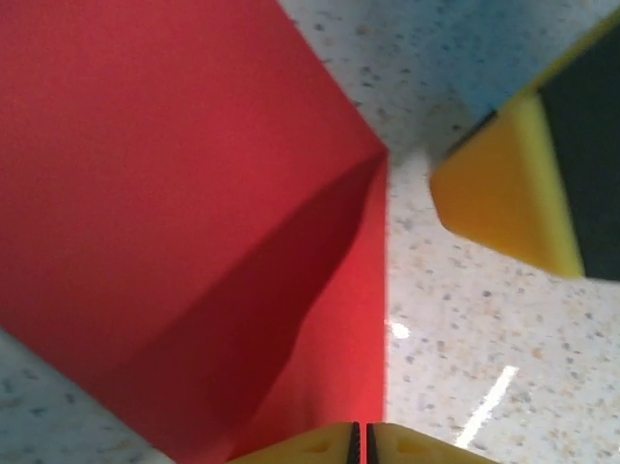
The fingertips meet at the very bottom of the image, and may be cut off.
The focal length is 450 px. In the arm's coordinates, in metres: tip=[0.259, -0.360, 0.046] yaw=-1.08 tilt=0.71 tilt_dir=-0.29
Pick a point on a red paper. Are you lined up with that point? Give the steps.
Red paper: at (185, 186)
Spot straight below the gripper: (297, 405)
Gap right in the image ≈ -0.030 m
Gap up in the image ≈ 0.057 m
Image right, in the arm's axes = (cos(yaw), sin(yaw)) = (cos(-1.08), sin(-1.08)) = (0.471, -0.882)
Image up, in the arm's axes = (-sin(yaw), cos(yaw)) = (0.882, 0.471)
Move = gap right × image right + gap up × image up = -0.030 × (0.471, -0.882) + 0.057 × (0.882, 0.471) = (0.036, 0.053) m
Target = tip + move = (0.259, -0.360) + (0.036, 0.053) = (0.295, -0.307) m
Distance to move = √(0.036² + 0.053²) = 0.064 m
Lined up (within 0.02 m)? 0.064 ≥ 0.02, so no
